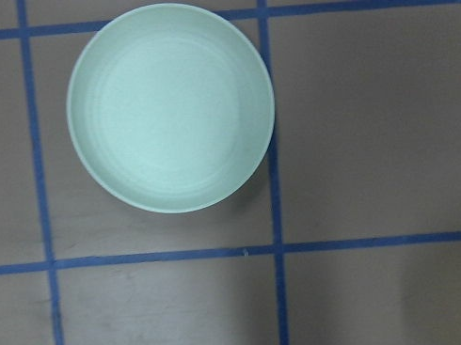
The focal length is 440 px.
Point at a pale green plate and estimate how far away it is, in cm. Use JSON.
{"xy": [169, 102], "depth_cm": 44.7}
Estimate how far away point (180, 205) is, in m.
0.443
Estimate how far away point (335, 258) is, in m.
0.459
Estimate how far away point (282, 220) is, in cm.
45.7
